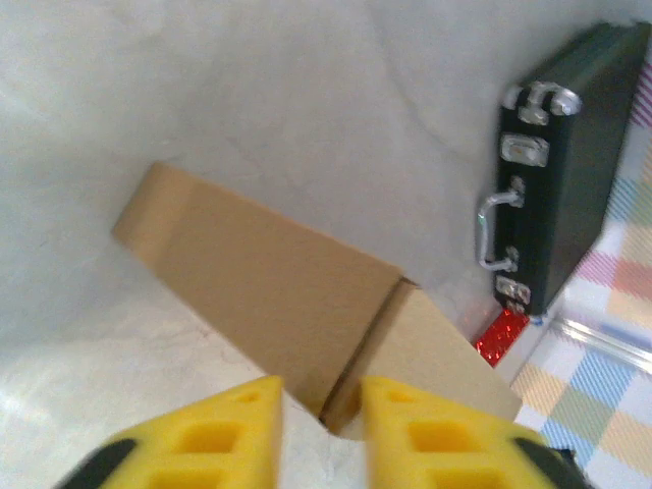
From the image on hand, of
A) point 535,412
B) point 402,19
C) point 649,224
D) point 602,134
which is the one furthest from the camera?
point 535,412

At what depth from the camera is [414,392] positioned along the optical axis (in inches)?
3.15

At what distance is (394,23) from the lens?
0.255m

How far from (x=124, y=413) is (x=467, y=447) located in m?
0.208

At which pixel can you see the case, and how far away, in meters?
(571, 153), 0.364 meters

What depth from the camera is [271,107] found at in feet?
0.706

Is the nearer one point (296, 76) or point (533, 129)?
point (296, 76)

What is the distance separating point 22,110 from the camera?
0.475ft

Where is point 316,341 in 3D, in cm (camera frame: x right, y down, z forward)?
(-0.1, 2.4, 10.1)

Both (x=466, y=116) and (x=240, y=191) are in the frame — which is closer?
(x=240, y=191)

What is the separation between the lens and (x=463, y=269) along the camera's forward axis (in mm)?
453

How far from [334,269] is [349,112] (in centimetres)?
17.5

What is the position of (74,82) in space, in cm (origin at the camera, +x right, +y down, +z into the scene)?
(-9.4, -6.3, 15.2)

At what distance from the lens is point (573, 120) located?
34.4cm

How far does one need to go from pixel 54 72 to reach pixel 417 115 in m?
0.234

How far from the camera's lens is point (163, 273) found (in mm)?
147

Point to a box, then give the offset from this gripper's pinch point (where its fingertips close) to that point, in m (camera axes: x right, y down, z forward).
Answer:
[265, 275], offset (-0.017, -0.026, 0.026)

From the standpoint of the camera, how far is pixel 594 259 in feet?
2.380

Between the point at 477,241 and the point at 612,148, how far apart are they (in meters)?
0.194
